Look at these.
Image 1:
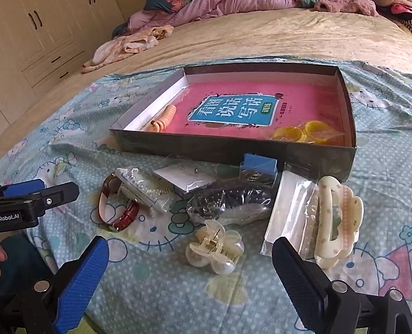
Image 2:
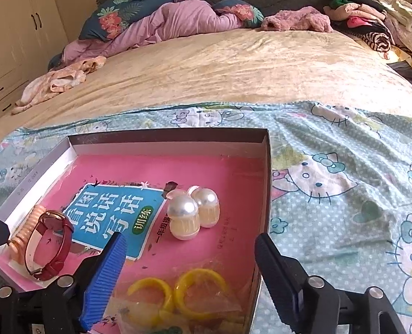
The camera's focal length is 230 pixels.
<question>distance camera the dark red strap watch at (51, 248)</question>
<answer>approx. 18.5 centimeters</answer>
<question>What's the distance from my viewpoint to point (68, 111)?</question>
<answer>approx. 51.9 centimeters</answer>
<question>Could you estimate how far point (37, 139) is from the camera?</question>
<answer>approx. 42.4 centimeters</answer>
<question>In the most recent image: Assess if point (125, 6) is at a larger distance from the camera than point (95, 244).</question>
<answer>yes</answer>
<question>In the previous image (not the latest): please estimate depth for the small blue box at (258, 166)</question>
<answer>approx. 18.5 centimeters</answer>
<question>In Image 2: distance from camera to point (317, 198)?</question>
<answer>approx. 19.5 centimeters</answer>
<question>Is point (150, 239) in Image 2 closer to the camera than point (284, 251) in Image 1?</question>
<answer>no</answer>
